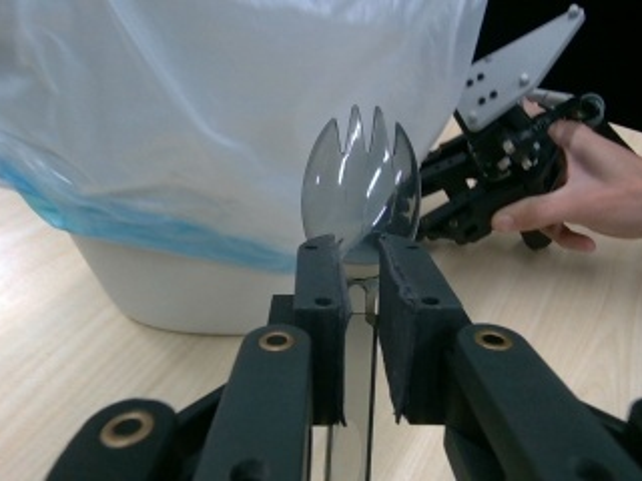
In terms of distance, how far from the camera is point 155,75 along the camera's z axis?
0.14m

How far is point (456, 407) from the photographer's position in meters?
0.07

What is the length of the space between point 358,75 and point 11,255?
0.33 meters

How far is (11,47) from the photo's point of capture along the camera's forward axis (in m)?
0.15

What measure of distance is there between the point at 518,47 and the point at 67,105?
0.24 meters

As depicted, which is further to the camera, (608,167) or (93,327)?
(93,327)

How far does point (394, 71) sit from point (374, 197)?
7.8 cm

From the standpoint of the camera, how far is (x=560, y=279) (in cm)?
34.6

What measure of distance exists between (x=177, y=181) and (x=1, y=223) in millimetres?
290

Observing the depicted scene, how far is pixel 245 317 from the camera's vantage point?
283 mm

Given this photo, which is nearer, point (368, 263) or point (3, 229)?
point (368, 263)

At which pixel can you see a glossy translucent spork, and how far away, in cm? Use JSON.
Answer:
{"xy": [360, 181], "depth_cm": 12.3}

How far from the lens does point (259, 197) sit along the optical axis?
0.18 m

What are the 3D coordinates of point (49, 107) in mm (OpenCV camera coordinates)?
(-100, -49, 160)

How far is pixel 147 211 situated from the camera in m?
0.19

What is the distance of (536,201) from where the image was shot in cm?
27.5

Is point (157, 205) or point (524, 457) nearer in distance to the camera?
point (524, 457)

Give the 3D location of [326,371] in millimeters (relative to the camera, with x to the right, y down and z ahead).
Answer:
(1, 24, 78)
